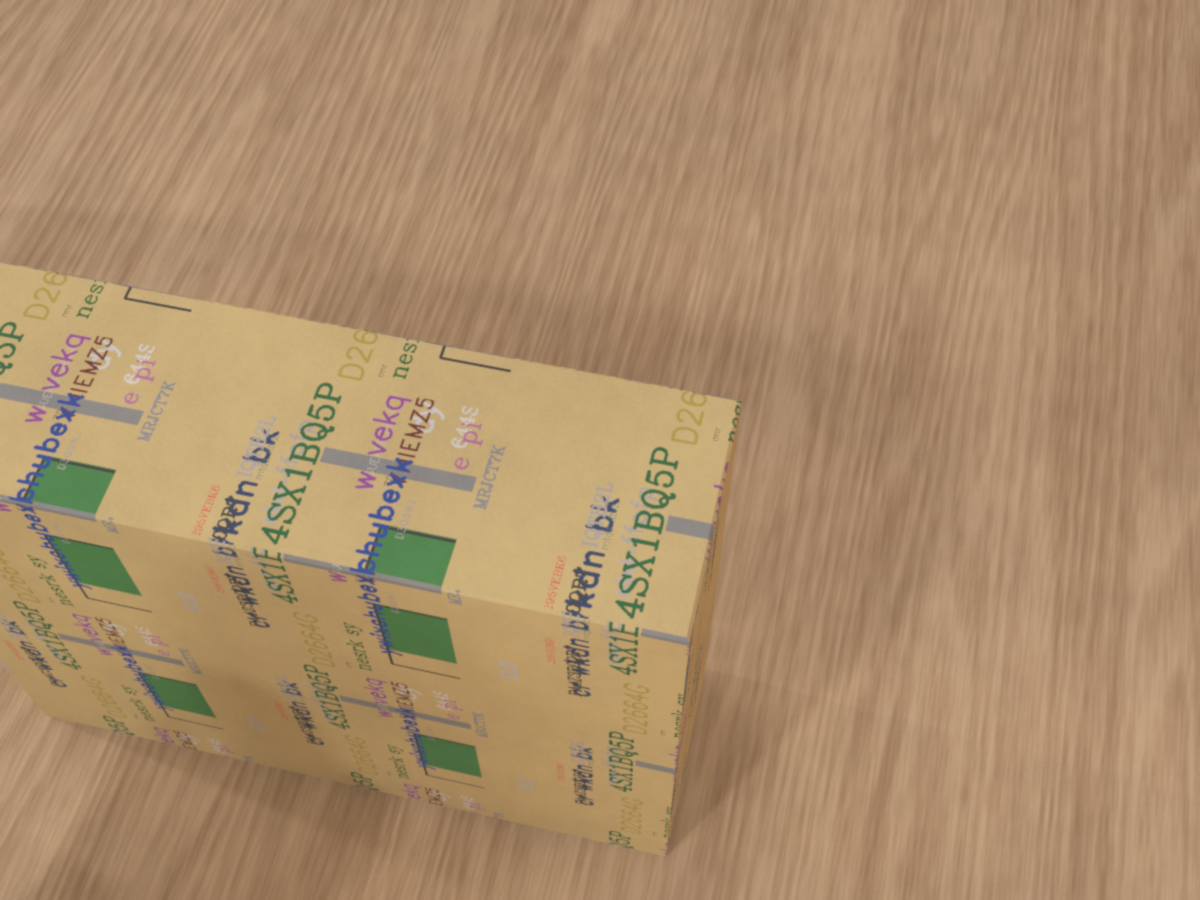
Is the point at (350, 770) more in the foreground than the box at (358, 552)? True or false?
false
How big is the depth gap between the point at (779, 166) and the point at (362, 482)? Round it.
about 0.26 m
How far is it from the point at (362, 482) over to the box at (358, 552)? Round it.
about 0.02 m
